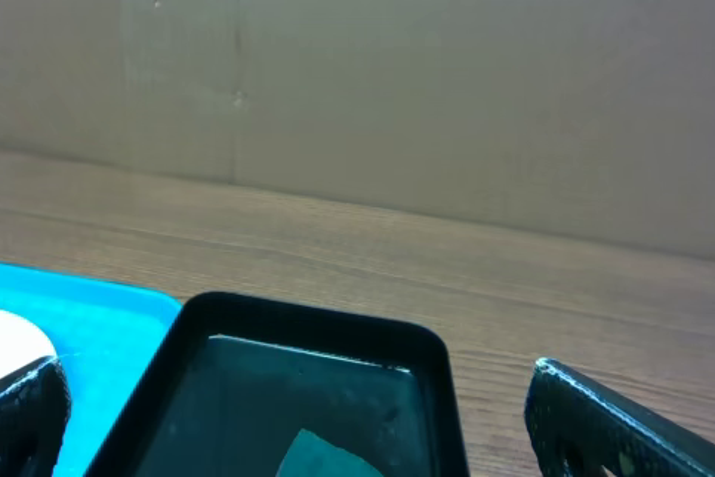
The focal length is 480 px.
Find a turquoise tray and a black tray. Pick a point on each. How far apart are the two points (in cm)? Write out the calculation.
Turquoise tray: pixel (107, 320), depth ≈ 38.0 cm
Black tray: pixel (271, 368), depth ≈ 35.1 cm
Gap across the image ≈ 13.5 cm
Depth gap = 38.0 − 35.1 = 2.9 cm
Total distance = √(gap across the image² + depth gap²) = √(13.5² + 2.9²) = 13.8 cm
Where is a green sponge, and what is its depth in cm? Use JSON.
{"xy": [323, 455], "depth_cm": 25.9}
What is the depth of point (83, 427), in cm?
29.0
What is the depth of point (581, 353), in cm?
40.1
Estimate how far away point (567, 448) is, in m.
0.08
